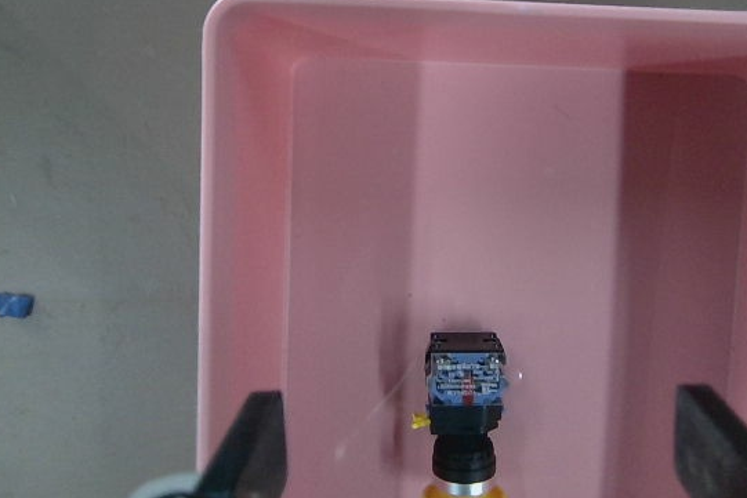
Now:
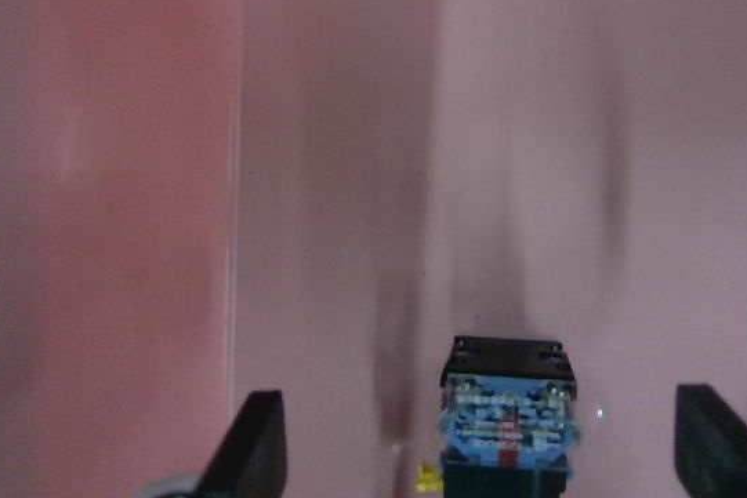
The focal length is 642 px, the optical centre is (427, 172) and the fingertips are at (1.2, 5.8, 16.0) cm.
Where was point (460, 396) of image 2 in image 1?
[438, 366]
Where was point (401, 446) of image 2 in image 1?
[398, 405]
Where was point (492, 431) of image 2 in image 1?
[458, 384]
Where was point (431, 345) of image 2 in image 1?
[416, 340]
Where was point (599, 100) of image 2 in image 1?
[512, 187]
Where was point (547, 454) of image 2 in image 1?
[490, 396]
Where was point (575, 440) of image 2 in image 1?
[505, 387]
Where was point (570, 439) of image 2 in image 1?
[503, 386]
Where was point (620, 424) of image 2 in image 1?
[532, 379]
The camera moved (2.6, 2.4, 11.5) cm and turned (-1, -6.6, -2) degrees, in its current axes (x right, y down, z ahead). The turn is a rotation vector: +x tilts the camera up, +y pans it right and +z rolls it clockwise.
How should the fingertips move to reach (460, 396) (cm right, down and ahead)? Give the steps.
In image 1: (438, 366)
Lens distortion: small
Corrected for the turn = (438, 366) rotated by (1, 6.6, 2) degrees = (506, 357)
Shift in x = 506 - 460 = 46 px
Pixels from centre = 506 - 427 = 79 px
Depth = (focal length * move right - pixels from centre * move ahead) / shift = (642 * 2.6 - 79 * 11.5) / 46 = (1669.2 - 908.5) / 46 = 760.7 / 46 = 16.5 cm
Right of the camera = (x - centre x) * depth / focal length = (460 - 427) * 16.5 / 642 = 0.8 cm
Down from the camera = (y - centre y) * depth / focal length = (396 - 172) * 16.5 / 642 = 5.8 cm
Offset = (right, down, depth) - fingertips = (0.8, 5.8, 16.5) - (1.2, 5.8, 16.0) = (-0.4, 0.0, 0.5) cm
Is that point where the fingertips would close? maybe
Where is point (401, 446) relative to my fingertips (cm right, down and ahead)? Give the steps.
In image 1: (398, 405)
Lens distortion: small
Corrected for the turn = (398, 405) rotated by (1, 6.6, 2) degrees = (464, 393)
Shift in x = 464 - 401 = 63 px
Pixels from centre = 464 - 427 = 37 px
Depth = (focal length * move right - pixels from centre * move ahead) / shift = (642 * 2.6 - 37 * 11.5) / 63 = (1669.2 - 425.5) / 63 = 1243.7 / 63 = 19.7 cm
Right of the camera = (x - centre x) * depth / focal length = (401 - 427) * 19.7 / 642 = -0.8 cm
Down from the camera = (y - centre y) * depth / focal length = (446 - 172) * 19.7 / 642 = 8.4 cm
Offset = (right, down, depth) - fingertips = (-0.8, 8.4, 19.7) - (1.2, 5.8, 16.0) = (-2.0, 2.6, 3.7) cm
Is that point where the fingertips would close? no
